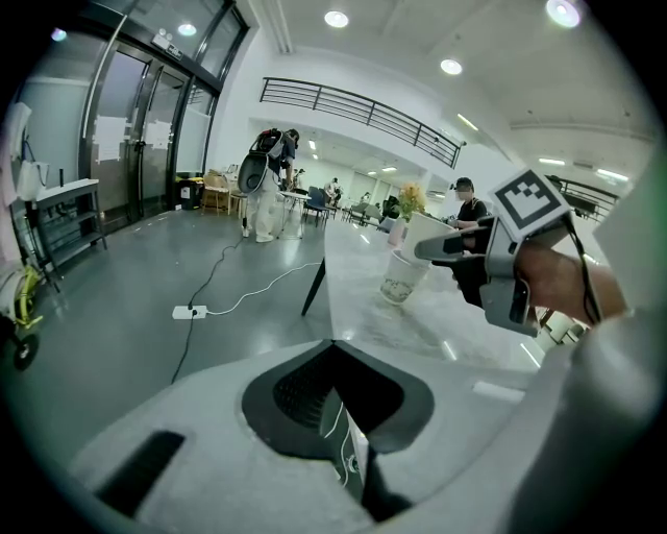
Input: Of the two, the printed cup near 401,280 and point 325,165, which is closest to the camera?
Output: the printed cup near 401,280
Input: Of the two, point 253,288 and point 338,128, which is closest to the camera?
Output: point 253,288
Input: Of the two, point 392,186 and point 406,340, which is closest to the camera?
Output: point 406,340
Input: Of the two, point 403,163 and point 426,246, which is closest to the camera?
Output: point 426,246
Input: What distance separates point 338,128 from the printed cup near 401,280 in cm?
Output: 474 cm
